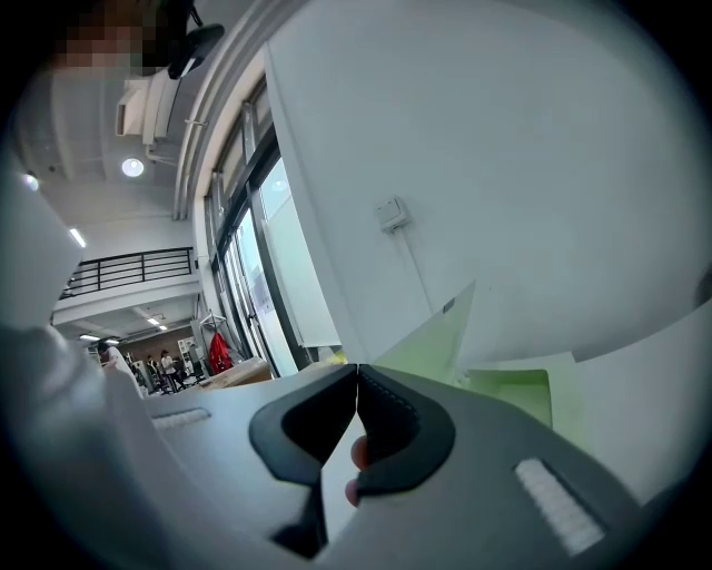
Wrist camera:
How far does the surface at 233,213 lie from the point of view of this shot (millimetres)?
Around 1867 mm.

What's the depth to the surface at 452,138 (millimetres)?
About 341 mm.

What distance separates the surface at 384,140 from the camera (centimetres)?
Looks like 44.7 cm.

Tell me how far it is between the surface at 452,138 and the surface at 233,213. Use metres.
Close to 2.507 m.

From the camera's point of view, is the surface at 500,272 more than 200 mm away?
yes

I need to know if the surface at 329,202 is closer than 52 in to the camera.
yes

